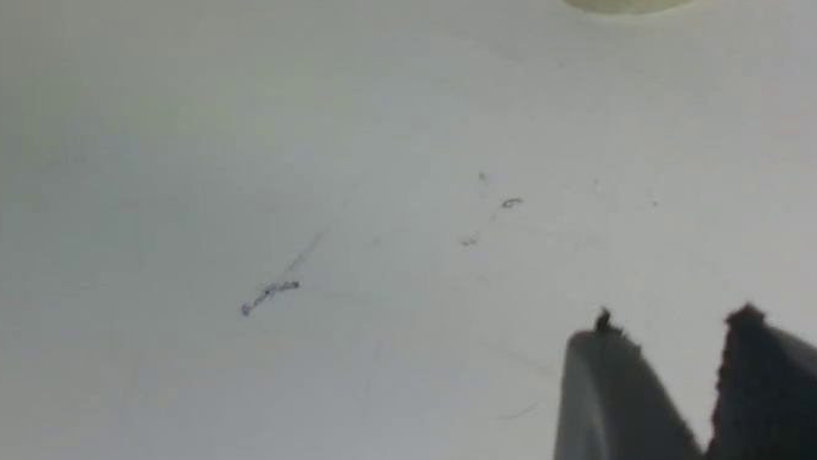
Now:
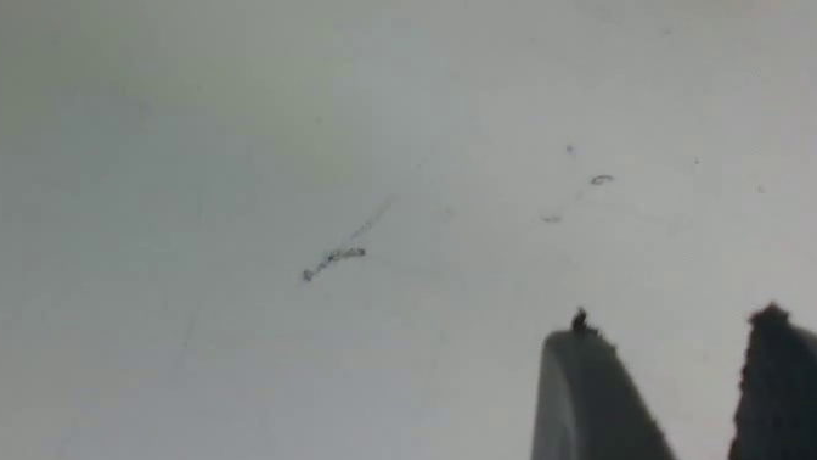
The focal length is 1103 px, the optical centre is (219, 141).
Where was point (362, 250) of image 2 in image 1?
[296, 282]
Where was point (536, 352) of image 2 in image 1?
[462, 369]
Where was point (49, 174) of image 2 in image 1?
out of view
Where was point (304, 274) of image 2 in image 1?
[242, 309]
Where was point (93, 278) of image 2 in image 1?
[40, 326]
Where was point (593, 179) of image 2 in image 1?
[505, 203]
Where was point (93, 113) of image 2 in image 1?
[34, 168]
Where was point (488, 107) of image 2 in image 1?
[405, 142]
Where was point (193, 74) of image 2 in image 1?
[129, 126]
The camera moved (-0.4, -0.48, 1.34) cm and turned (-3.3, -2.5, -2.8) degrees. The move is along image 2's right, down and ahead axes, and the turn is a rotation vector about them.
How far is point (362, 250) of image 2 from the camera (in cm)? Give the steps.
Match in image 1: (296, 282)
Lens distortion: small
Without the rotation = (296, 282) rotated by (3.3, 2.5, 2.8) degrees = (339, 223)
Shift in y = 223 − 250 = -27 px
Pixels from centre = 223 − 141 = 82 px
Depth = (focal length × move down − pixels from centre × move ahead) / shift = (1103 × (-0.48) − 82 × 1.34) / (-27) = (-529.44 − 109.88) / (-27) = -639.32 / (-27) = 23.7 cm
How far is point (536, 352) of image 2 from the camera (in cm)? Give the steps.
Match in image 1: (462, 369)
Lens distortion: small
Without the rotation = (462, 369) rotated by (3.3, 2.5, 2.8) degrees = (500, 318)
Shift in x = 500 − 536 = -36 px
Pixels from centre = 500 − 219 = 281 px
Depth = (focal length × move right − pixels from centre × move ahead) / shift = (1103 × (-0.4) − 281 × 1.34) / (-36) = (-441.2 − 376.54) / (-36) = -817.74 / (-36) = 22.7 cm
